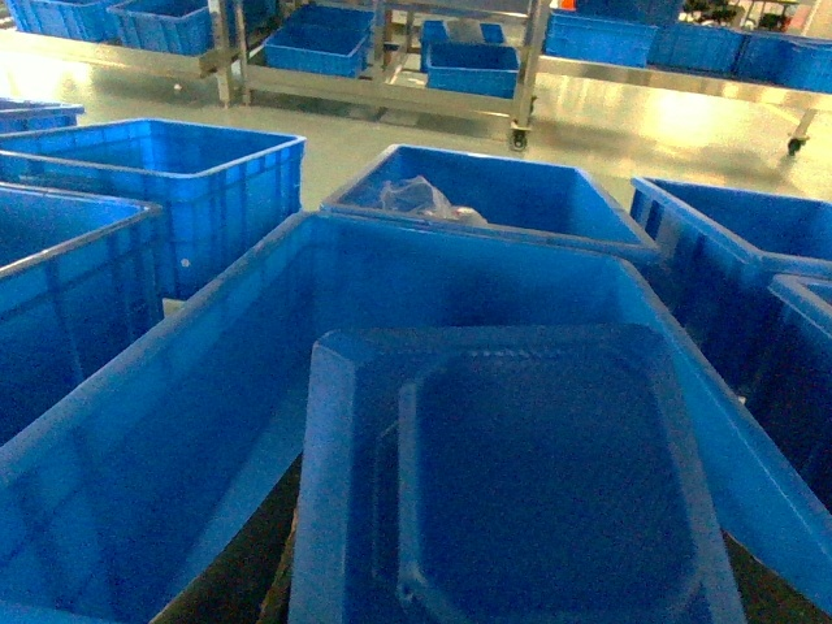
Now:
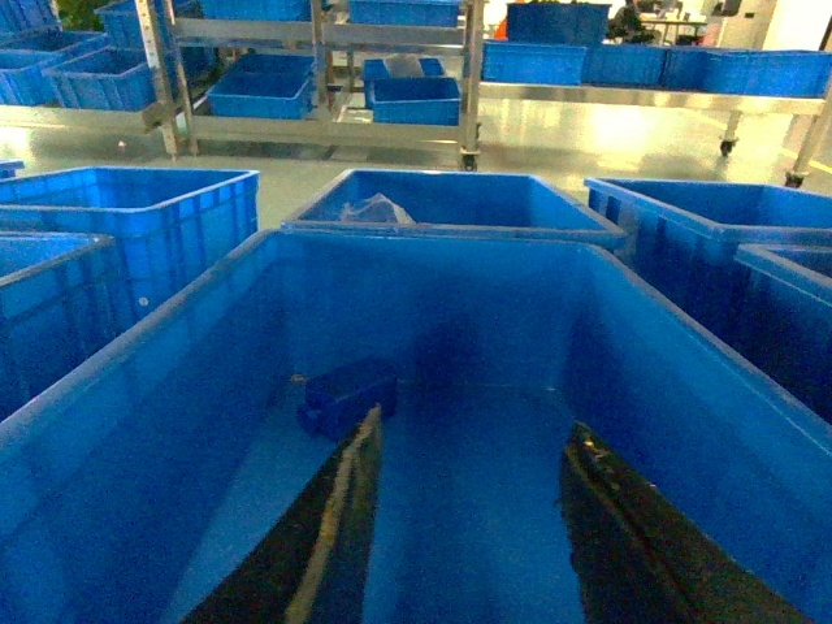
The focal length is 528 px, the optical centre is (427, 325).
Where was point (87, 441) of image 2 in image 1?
[124, 422]
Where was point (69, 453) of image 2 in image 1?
[108, 433]
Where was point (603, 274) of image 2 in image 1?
[629, 295]
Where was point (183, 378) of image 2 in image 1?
[214, 361]
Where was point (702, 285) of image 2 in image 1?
[732, 309]
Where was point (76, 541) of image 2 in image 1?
[109, 508]
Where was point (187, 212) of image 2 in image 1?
[233, 178]
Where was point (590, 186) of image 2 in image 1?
[636, 186]
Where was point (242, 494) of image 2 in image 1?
[259, 465]
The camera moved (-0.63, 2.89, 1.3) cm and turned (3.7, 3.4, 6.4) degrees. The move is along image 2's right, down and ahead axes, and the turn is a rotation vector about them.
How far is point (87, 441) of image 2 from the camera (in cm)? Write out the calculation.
In image 1: (124, 422)
Lens distortion: small
With the camera's turn undone = (124, 422) rotated by (-3.7, -3.4, -6.4) degrees = (91, 499)
Parallax in y = 499 − 441 = 58 px
Pixels from centre = 499 − 325 = 174 px
Depth = (focal length × move down − pixels from centre × move ahead) ÷ parallax = (528 × 2.89 − 174 × 1.3) ÷ 58 = (1525.92 − 226.2) ÷ 58 = 1299.72 ÷ 58 = 22.4 cm
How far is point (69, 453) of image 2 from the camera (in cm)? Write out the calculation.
In image 1: (108, 433)
Lens distortion: small
With the camera's turn undone = (108, 433) rotated by (-3.7, -3.4, -6.4) degrees = (74, 513)
Parallax in y = 513 − 453 = 60 px
Pixels from centre = 513 − 325 = 188 px
Depth = (focal length × move down − pixels from centre × move ahead) ÷ parallax = (528 × 2.89 − 188 × 1.3) ÷ 60 = (1525.92 − 244.4) ÷ 60 = 1281.52 ÷ 60 = 21.4 cm
